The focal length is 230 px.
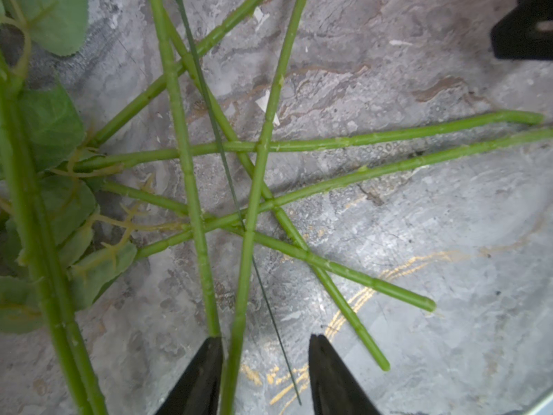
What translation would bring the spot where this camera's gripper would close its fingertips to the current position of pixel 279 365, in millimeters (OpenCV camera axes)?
(6, 31, 36)

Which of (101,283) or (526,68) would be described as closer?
(101,283)

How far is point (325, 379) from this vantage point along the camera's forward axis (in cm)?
7.2

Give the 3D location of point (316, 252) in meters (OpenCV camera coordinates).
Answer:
(0.022, 0.024, 0.132)

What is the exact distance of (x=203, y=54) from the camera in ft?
0.422

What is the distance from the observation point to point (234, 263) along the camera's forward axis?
0.422 feet

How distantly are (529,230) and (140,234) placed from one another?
0.222 m

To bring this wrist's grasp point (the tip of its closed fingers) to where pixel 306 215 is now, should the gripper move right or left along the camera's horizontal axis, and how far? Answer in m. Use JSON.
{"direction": "right", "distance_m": 0.021}

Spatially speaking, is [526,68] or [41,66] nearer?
[41,66]

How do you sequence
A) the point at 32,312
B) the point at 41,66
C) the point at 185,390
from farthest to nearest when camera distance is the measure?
the point at 41,66
the point at 32,312
the point at 185,390

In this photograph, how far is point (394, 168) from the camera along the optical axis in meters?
0.124

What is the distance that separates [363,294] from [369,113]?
9.6 centimetres

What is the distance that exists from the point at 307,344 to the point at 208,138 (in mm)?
122

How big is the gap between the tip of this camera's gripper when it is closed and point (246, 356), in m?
0.045

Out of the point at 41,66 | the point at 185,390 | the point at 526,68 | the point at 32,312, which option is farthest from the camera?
the point at 526,68

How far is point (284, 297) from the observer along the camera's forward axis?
130mm

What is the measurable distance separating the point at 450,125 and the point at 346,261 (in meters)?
0.090

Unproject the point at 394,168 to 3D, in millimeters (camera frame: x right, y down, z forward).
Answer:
(61, -19, 124)

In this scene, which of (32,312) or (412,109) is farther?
(412,109)

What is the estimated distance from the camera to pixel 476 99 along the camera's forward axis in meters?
0.141

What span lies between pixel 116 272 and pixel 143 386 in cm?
6.7

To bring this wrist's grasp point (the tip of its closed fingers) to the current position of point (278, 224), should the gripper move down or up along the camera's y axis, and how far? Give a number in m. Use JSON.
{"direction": "up", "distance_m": 0.043}

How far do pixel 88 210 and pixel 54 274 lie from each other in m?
0.028

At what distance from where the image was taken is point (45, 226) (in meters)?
0.095

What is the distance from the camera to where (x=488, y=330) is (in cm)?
13.9

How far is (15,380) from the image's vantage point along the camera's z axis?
11.9 cm

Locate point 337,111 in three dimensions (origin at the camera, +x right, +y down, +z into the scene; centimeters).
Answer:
(3.4, -5.1, 13.5)
